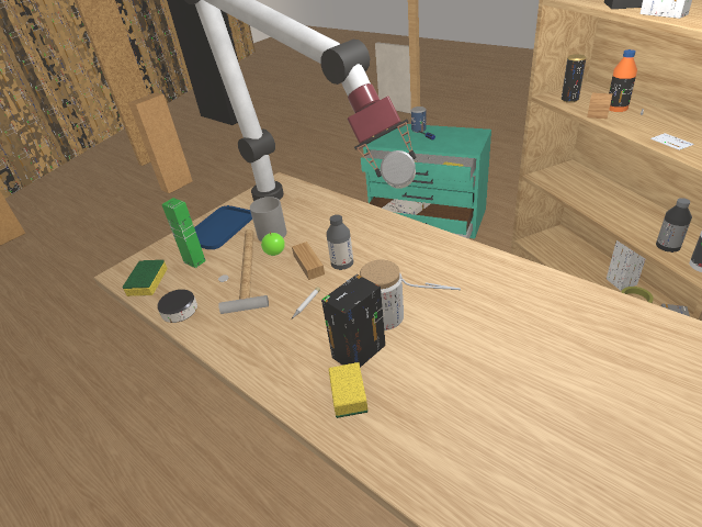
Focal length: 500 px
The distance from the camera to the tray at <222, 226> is 4.8 ft.
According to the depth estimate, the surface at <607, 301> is 3.5 ft from the camera.
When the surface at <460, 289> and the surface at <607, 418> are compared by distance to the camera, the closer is the surface at <607, 418>.
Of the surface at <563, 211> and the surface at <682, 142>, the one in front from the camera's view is the surface at <682, 142>.
